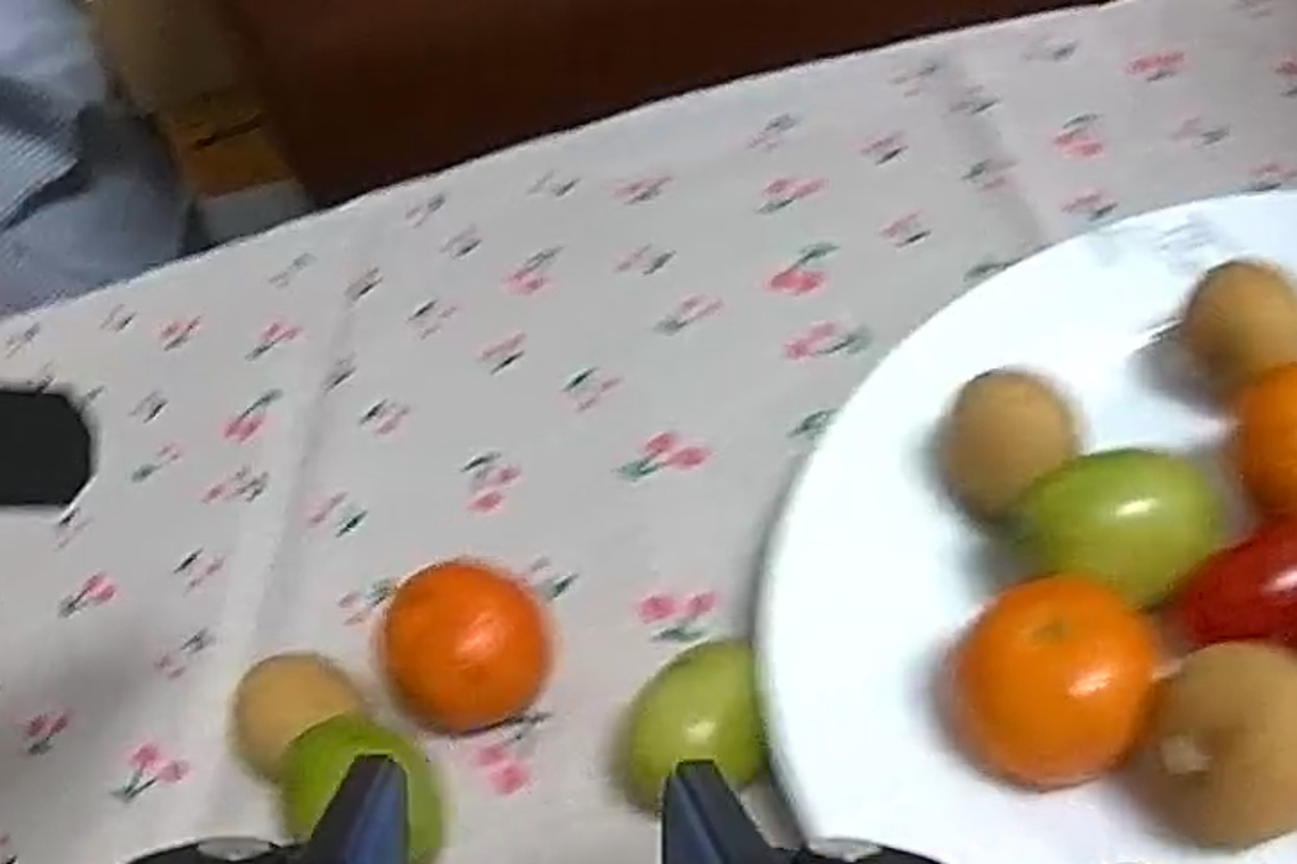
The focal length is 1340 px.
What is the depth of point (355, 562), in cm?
30.4
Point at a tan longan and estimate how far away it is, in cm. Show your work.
Location: (296, 707)
Opposite edges: (232, 744), (339, 668)
Size in pixels = sqrt((339 - 232)^2 + (744 - 668)^2) = 131 px
Actual size ≈ 2.6 cm
Distance = focal length * actual size / size in pixels = 1340 * 2.6 / 131 = 26.6 cm
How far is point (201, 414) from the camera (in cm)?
37.7
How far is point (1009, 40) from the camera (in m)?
0.362
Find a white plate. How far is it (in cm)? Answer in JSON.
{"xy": [829, 564], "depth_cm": 23.8}
